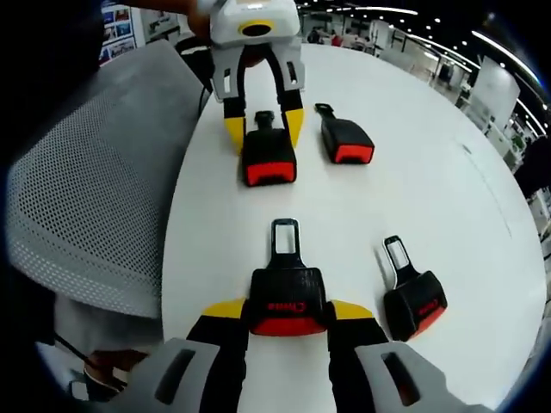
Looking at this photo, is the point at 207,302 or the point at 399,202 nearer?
the point at 207,302

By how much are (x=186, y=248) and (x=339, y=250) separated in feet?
0.460

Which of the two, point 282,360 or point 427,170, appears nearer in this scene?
point 282,360

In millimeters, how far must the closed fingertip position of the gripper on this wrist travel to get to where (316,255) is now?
44

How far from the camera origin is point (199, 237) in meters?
0.158

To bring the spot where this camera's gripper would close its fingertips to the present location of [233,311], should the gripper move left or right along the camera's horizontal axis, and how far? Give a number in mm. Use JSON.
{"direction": "left", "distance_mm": 29}

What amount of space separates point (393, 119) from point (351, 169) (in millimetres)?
220

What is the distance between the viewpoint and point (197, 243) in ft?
0.509

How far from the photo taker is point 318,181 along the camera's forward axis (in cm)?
19.2

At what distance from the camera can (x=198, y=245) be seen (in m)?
0.155

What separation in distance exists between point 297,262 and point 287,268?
0.018 meters

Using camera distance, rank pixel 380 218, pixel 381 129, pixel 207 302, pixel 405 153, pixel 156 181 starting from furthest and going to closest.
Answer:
pixel 381 129 → pixel 405 153 → pixel 156 181 → pixel 380 218 → pixel 207 302

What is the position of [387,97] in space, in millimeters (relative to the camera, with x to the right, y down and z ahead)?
(285, -307, 354)

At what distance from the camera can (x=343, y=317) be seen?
8.0cm

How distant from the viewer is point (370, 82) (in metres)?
0.419

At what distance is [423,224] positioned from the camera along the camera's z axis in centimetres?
16.3

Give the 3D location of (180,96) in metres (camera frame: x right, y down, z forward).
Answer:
(-0.198, -0.228, 0.265)

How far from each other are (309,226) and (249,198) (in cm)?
6.6

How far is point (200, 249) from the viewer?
153 mm

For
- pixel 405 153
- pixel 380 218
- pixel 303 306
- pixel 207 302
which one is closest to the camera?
pixel 303 306

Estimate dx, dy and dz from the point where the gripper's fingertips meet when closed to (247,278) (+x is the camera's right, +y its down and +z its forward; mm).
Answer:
(-31, -8, 15)

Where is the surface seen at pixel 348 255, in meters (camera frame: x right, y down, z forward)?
(0.059, 0.038, 0.150)

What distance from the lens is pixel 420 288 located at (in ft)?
0.336

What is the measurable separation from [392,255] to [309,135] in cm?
18.5

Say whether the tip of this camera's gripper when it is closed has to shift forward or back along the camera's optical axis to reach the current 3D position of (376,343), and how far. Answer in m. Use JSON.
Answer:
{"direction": "back", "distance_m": 0.071}

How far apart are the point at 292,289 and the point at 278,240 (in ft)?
0.173

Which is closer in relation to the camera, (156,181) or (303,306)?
(303,306)
